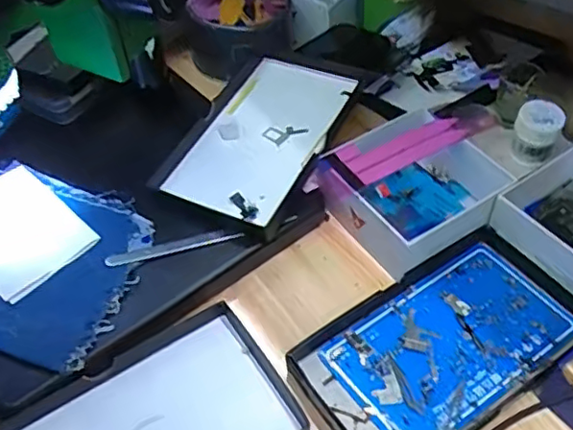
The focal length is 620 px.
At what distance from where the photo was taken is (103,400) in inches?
14.75

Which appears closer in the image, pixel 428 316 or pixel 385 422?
pixel 385 422

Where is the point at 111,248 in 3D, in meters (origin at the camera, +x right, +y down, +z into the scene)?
(-0.120, 0.023, 0.428)

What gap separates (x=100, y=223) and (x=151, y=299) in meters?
0.078

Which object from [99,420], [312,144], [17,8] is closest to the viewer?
[17,8]

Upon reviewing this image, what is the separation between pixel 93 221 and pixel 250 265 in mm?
118

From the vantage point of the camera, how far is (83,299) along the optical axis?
1.313 feet

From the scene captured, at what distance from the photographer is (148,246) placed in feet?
1.409

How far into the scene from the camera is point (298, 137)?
48.6 cm

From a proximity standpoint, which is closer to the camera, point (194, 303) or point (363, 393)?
point (363, 393)

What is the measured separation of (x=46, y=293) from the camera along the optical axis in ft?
1.349

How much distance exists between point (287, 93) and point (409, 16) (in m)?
0.158

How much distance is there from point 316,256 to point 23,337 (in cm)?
19.8

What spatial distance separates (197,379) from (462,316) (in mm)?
175

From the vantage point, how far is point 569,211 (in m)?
0.449

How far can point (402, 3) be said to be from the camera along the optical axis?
551 millimetres

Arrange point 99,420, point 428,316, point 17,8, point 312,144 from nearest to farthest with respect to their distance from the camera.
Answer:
point 17,8
point 99,420
point 428,316
point 312,144

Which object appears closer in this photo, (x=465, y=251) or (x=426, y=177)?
(x=465, y=251)

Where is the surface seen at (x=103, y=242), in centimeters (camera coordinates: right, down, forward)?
(-12.7, 1.9, 43.2)

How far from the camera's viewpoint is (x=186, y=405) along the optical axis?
1.229 feet

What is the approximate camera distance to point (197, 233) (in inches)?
17.14

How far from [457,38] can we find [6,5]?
0.430 m

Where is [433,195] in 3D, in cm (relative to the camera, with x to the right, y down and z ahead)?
(11.3, -1.5, 47.3)
